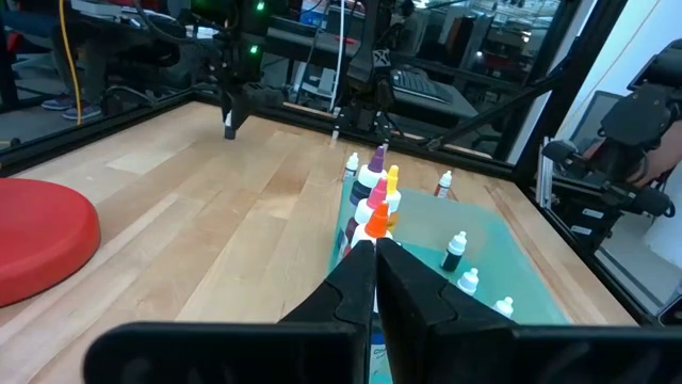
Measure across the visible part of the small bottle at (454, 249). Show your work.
Real size ≈ 4.8 cm
Edges: (447, 269), (462, 231)
Size in the image = √((462 − 447)² + (269 − 231)²) = 41 px
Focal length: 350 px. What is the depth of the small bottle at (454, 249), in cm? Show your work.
Depth = focal length × real size / size in the image = 350 × 4.8 / 41 = 41.0 cm
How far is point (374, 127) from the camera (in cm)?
74.2
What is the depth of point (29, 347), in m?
0.216
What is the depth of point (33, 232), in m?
0.265
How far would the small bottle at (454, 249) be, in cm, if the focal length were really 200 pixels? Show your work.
Depth = focal length × real size / size in the image = 200 × 4.8 / 41 = 23.4 cm
